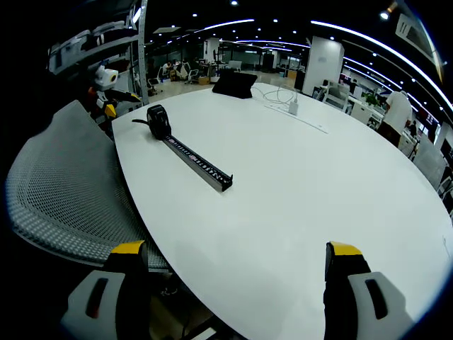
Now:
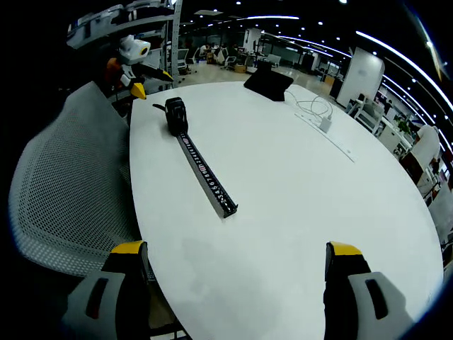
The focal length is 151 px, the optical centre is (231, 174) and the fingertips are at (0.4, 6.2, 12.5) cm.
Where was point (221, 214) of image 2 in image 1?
[218, 189]
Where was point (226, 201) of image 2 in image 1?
[221, 176]
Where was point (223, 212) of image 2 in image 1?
[221, 187]
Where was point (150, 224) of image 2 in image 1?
[152, 213]
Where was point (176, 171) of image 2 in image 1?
[168, 165]
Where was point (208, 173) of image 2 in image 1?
[199, 160]
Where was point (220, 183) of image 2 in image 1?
[212, 164]
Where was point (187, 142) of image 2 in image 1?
[173, 141]
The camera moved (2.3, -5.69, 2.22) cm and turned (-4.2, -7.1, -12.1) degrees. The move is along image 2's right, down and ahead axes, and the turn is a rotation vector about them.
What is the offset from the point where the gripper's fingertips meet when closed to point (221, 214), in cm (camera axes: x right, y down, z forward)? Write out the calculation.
Match in image 1: (218, 189)
Lens distortion: small
Without the rotation = (218, 189) rotated by (4.2, 7.1, 12.1) degrees = (235, 177)
Shift in y = 177 - 214 = -37 px
Pixels from centre = 177 - 174 = 3 px
Depth = (focal length * move down - pixels from centre * move ahead) / shift = (151 * (-5.69) - 3 * 2.22) / (-37) = (-859.19 - 6.66) / (-37) = -865.85 / (-37) = 23.4 cm
Right of the camera ≈ -1.7 cm
Down from the camera ≈ 6.4 cm
Offset = (right, down, depth) - fingertips = (-1.7, 6.4, 23.4) - (0.4, 6.2, 12.5) = (-2.1, 0.2, 10.9) cm
Between the fingers? no
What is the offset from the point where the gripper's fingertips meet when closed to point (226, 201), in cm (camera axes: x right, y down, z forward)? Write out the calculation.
Match in image 1: (221, 176)
Lens distortion: small
Without the rotation = (221, 176) rotated by (4.2, 7.1, 12.1) degrees = (241, 165)
Shift in y = 165 - 201 = -36 px
Pixels from centre = 165 - 174 = -9 px
Depth = (focal length * move down - pixels from centre * move ahead) / shift = (151 * (-5.69) - (-9) * 2.22) / (-36) = (-859.19 - (-19.98)) / (-36) = -839.21 / (-36) = 23.3 cm
Right of the camera = (x - centre x) * depth / focal length = (226 - 231) * 23.3 / 151 = -0.8 cm
Down from the camera = (y - centre y) * depth / focal length = (201 - 174) * 23.3 / 151 = 4.2 cm
Offset = (right, down, depth) - fingertips = (-0.8, 4.2, 23.3) - (0.4, 6.2, 12.5) = (-1.2, -2.0, 10.8) cm
Between the fingers? no
